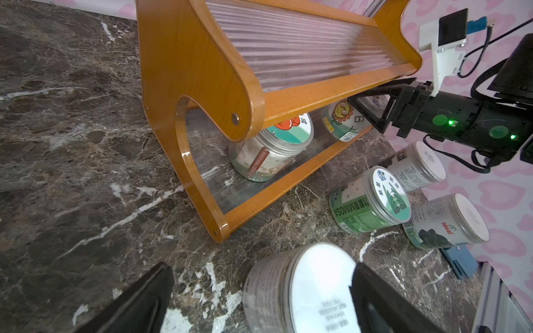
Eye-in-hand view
<question>sideways move needed to align with the white-lidded jar at (447, 223)? A rough figure will do. Answer in a sentence.</question>
<answer>That's 340 mm right.</answer>
<question>Work out how far the sunflower jar at (345, 123) is from the camera's viewpoint. A rough figure will do. Tell me briefly.</question>
<answer>Roughly 348 mm.</answer>
<question>Checking alignment with the sunflower jar at (345, 123): does the arm go left or right? Answer in a sentence.</question>
<answer>For the sunflower jar at (345, 123), it's right.</answer>
<question>How far to the left or right of where the gripper is pointing is the green jar at (369, 205)? A rough figure will do. Answer in a sentence.</question>
<answer>My estimate is 157 mm right.</answer>
<question>After a 400 mm push forward along its pointing axis, is the end effector still shy of the white-lidded jar at (447, 223)? Write 1 for yes and 0 for no.</question>
<answer>0</answer>
